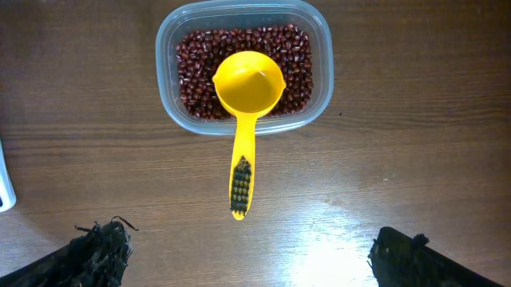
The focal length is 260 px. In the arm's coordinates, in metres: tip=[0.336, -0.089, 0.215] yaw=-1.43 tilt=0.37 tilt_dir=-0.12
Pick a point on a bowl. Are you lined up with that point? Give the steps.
Bowl: pixel (215, 14)
Where the gripper would land: (239, 177)
Gap right in the picture ≈ -0.020 m
Gap up in the picture ≈ 0.141 m
Picture right, in the arm's axes = (cos(yaw), sin(yaw)) = (cos(-1.43), sin(-1.43)) = (0.140, -0.990)
Picture up, in the arm's axes = (-sin(yaw), cos(yaw)) = (0.990, 0.140)
Move = gap right · picture right + gap up · picture up = -0.020 · (0.140, -0.990) + 0.141 · (0.990, 0.140) = (0.137, 0.040) m
Target = tip + move = (0.336, -0.089) + (0.137, 0.040) = (0.473, -0.049) m
Distance to move = √(0.137² + 0.040²) = 0.143 m
Lined up (within 0.02 m)? 0.143 ≥ 0.02, so no
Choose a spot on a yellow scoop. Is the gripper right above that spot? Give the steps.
Yellow scoop: pixel (249, 82)
Where the gripper would land: (239, 177)
Gap right in the picture ≈ 0.011 m
Gap up in the picture ≈ 0.081 m
Picture right, in the arm's axes = (cos(yaw), sin(yaw)) = (cos(-1.43), sin(-1.43)) = (0.140, -0.990)
Picture up, in the arm's axes = (-sin(yaw), cos(yaw)) = (0.990, 0.140)
Move = gap right · picture right + gap up · picture up = 0.011 · (0.140, -0.990) + 0.081 · (0.990, 0.140) = (0.082, 0.000) m
Target = tip + move = (0.336, -0.089) + (0.082, 0.000) = (0.418, -0.089) m
Distance to move = √(0.082² + 0.000²) = 0.082 m
Lined up (within 0.02 m)? 0.082 ≥ 0.02, so no
